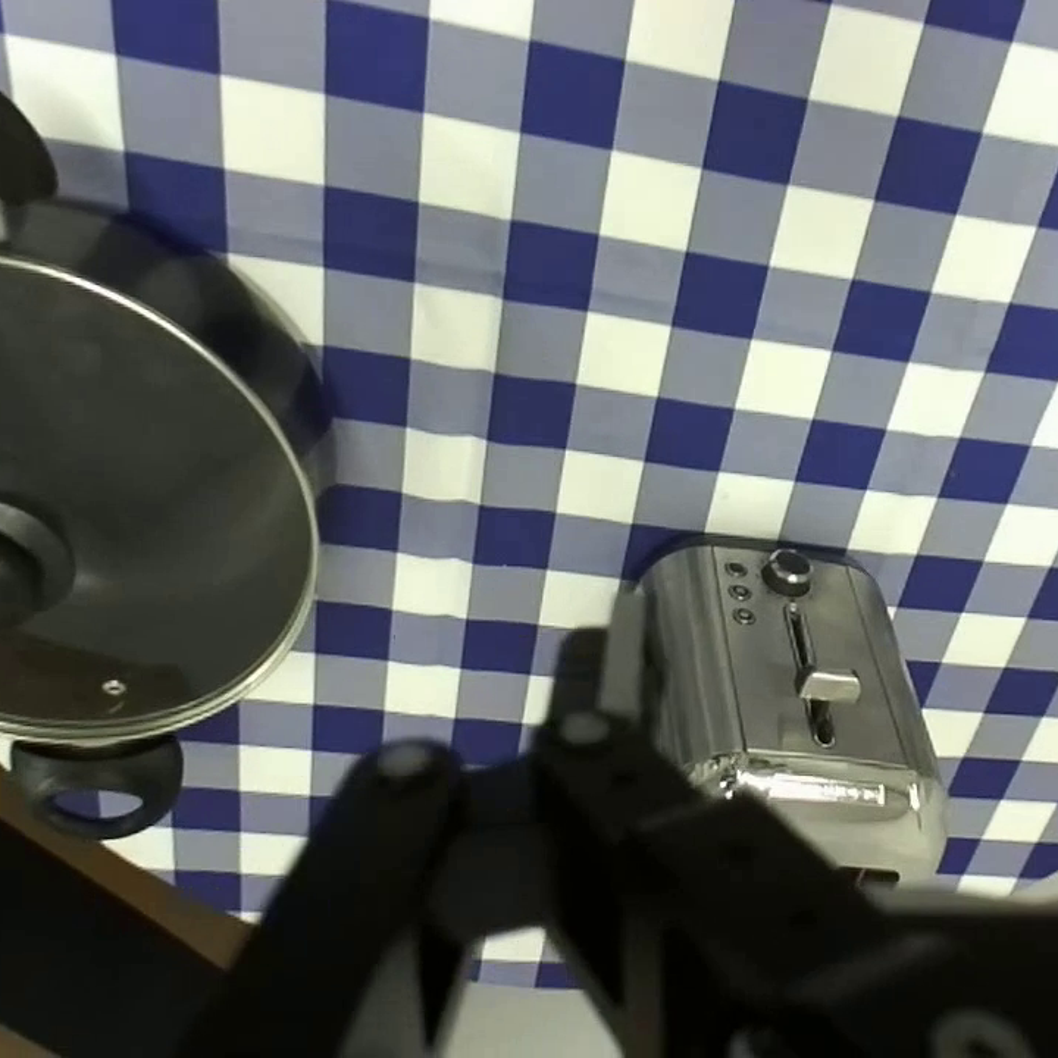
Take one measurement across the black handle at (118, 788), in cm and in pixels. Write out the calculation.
Physical size ≈ 8.2 cm
Edges: (22, 793), (180, 785)
Size in the image = √((180 - 22)² + (793 - 785)²) = 158 px
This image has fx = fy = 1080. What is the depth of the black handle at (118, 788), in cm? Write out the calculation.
Distance from the camera = focal length · physical size / size in the image = 1080 · 8.2 / 158 = 56.1 cm
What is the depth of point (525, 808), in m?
0.116
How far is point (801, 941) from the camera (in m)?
0.083
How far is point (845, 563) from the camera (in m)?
0.626
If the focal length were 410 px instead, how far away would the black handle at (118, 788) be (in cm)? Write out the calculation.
Distance from the camera = focal length · physical size / size in the image = 410 · 8.2 / 158 = 21.3 cm
